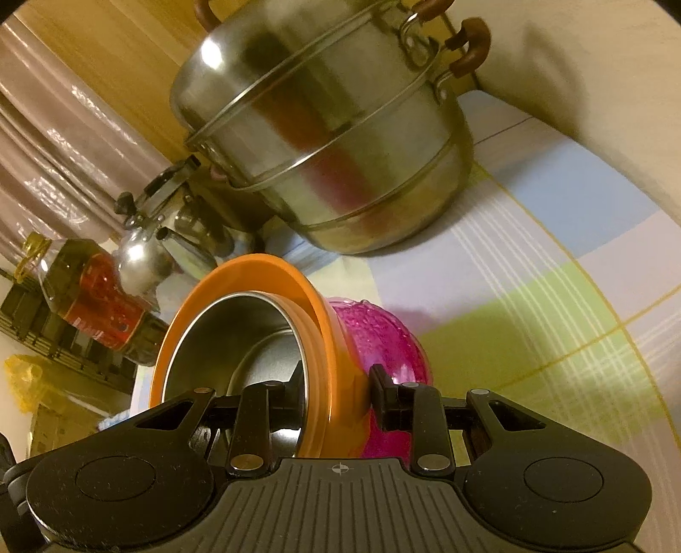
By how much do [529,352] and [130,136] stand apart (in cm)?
163.4

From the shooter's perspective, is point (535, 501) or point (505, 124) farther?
point (505, 124)

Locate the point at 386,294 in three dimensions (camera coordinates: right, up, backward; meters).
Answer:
(0.055, -0.004, -0.320)

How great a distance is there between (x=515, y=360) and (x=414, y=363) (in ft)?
0.271

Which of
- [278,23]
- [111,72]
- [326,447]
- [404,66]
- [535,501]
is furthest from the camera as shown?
[111,72]

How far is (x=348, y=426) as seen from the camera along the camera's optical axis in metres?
0.100

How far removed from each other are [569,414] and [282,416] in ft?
0.639

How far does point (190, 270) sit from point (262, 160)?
196mm

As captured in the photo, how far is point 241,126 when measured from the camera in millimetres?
226

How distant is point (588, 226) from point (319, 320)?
26.4 centimetres

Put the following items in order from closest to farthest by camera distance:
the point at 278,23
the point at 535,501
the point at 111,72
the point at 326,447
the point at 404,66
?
1. the point at 535,501
2. the point at 326,447
3. the point at 278,23
4. the point at 404,66
5. the point at 111,72

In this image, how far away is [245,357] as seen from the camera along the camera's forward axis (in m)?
0.177

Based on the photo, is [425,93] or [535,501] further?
[425,93]

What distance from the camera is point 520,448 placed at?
5.4 cm

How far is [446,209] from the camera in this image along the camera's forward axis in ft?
1.054

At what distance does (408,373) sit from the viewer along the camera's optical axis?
204 mm

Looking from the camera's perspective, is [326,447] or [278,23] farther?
[278,23]

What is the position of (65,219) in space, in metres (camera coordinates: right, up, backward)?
(-1.529, 0.402, -1.296)

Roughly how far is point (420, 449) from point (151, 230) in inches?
16.65

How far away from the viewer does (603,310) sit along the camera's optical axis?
174 millimetres

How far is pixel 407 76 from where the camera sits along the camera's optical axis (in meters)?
0.210

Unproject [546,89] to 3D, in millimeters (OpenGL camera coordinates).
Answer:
(263, 246, -261)

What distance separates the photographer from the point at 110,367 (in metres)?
1.819
